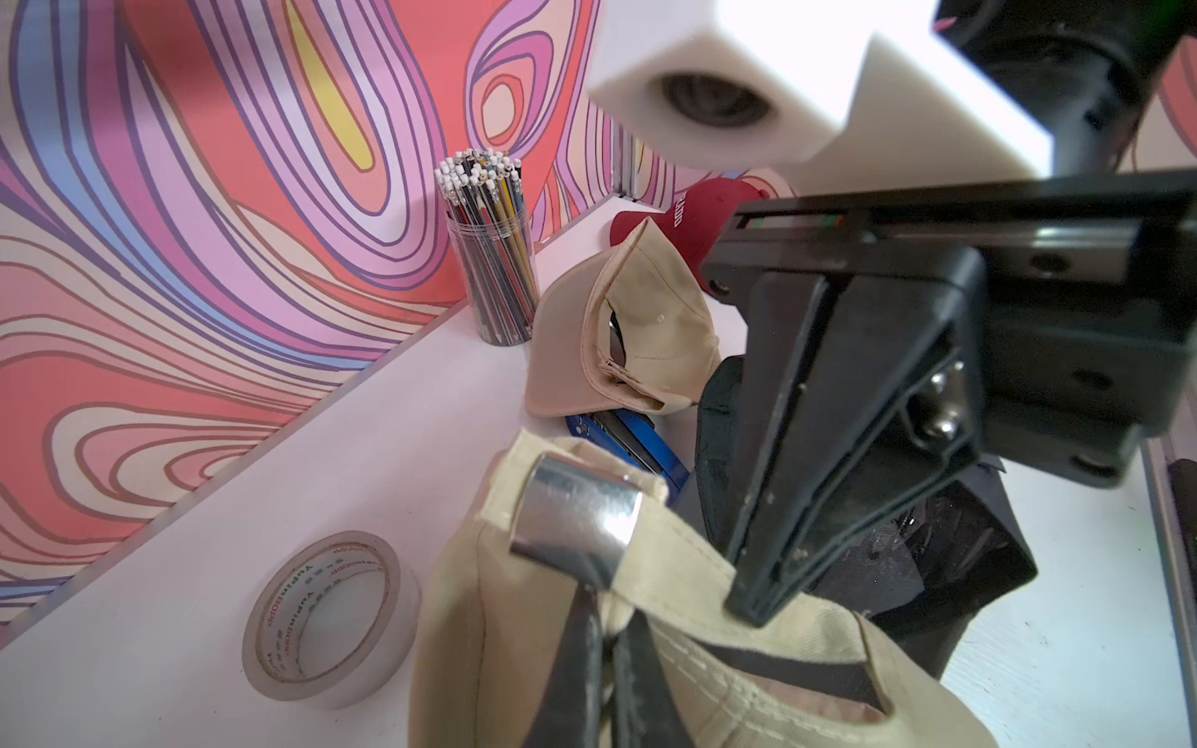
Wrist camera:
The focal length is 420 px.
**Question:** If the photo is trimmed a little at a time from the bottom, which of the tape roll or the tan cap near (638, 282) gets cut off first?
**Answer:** the tape roll

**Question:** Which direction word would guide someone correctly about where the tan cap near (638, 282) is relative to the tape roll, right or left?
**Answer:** right

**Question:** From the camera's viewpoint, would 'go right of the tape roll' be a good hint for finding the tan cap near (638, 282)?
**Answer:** yes

